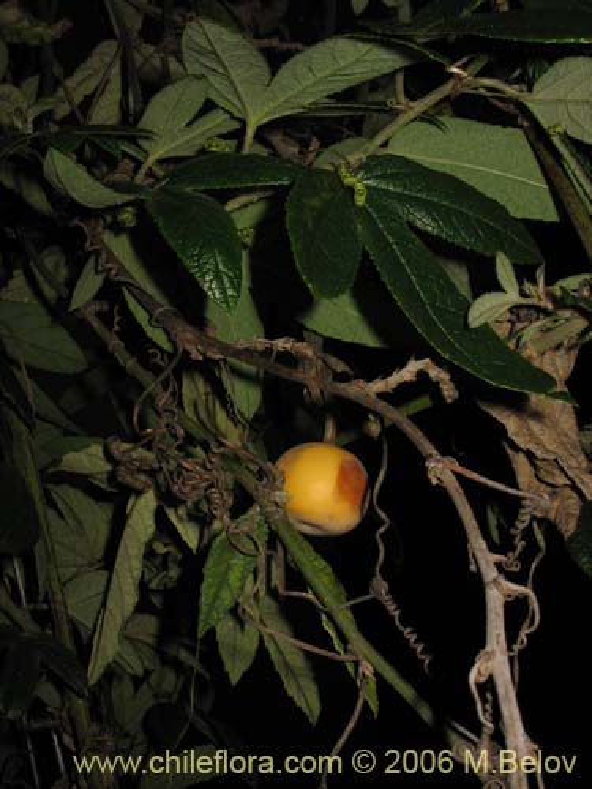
Question: The round yellow fruit and the green leaf @ (439, 302): which one is nearer to the camera?
Answer: the green leaf

Question: The surface at (89, 572) and the surface at (580, 136): which one is nearer to the camera?
Answer: the surface at (580, 136)

Question: Estimate how far from the lens the hairy stem @ (415, 111) is.
Answer: 69.2 centimeters

Question: Distance of the surface at (174, 122) from the lens?
Answer: 72.5 centimeters

Question: Guess how far the surface at (220, 54) is from the lens.
Answer: 70.5 centimeters

Question: How far would I have to move to get from the hairy stem @ (415, 111) to the green leaf @ (439, 302) in a straight line?
Answer: 12.8 centimeters

